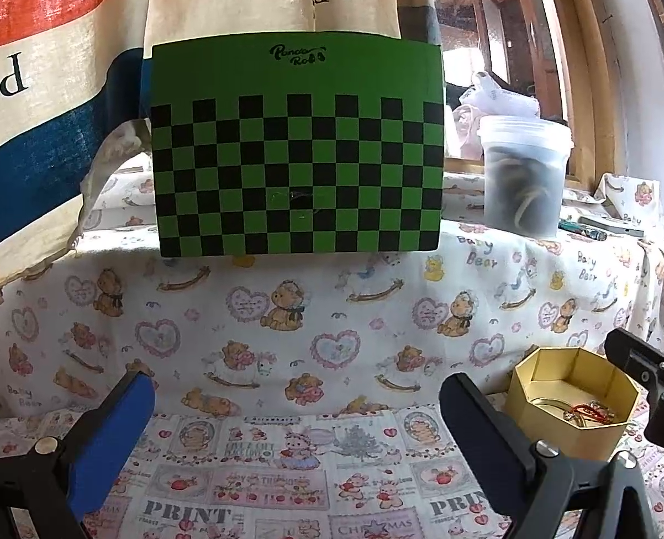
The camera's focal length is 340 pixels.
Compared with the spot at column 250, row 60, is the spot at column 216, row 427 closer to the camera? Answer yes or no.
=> no
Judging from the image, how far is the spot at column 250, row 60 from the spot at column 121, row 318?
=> 19.8 cm
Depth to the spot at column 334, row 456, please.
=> 21.2 cm
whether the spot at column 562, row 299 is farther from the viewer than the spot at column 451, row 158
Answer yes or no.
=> no
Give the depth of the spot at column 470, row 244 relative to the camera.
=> 23.8 cm
